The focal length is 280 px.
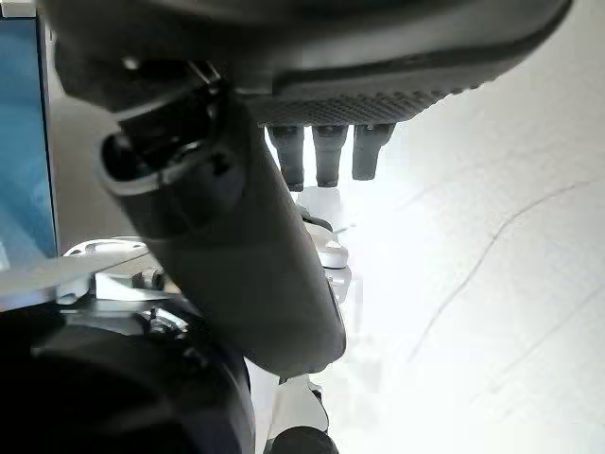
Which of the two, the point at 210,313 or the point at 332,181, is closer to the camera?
the point at 210,313

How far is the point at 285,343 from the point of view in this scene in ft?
0.323

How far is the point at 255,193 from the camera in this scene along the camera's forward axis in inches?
2.38

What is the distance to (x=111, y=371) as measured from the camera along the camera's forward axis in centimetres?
8.9

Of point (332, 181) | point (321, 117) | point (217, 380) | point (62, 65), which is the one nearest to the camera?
point (62, 65)

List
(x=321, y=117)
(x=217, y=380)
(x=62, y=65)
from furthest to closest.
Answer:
(x=217, y=380), (x=321, y=117), (x=62, y=65)

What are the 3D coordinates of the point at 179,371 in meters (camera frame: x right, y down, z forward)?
(-0.043, 0.047, 0.099)

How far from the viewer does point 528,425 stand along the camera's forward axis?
0.205 meters

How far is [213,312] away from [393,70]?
0.238 feet

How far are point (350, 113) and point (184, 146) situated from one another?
1.67 inches

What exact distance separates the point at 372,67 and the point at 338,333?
0.089m

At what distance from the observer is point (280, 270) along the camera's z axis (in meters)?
0.075

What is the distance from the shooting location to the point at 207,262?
0.218 feet

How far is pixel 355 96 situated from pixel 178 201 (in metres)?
0.043

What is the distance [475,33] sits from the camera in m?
0.047

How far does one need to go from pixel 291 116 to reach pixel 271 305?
0.052 meters

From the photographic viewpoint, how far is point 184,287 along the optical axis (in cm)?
7.3

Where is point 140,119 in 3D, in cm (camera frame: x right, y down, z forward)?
(-2.8, -2.0, 4.9)

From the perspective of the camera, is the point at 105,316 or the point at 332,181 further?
the point at 332,181

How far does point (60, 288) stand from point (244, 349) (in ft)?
0.244

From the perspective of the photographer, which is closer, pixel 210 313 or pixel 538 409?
pixel 210 313

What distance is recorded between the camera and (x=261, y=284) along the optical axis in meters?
0.076

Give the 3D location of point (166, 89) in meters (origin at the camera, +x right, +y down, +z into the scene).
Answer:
(-0.022, -0.024, 0.047)
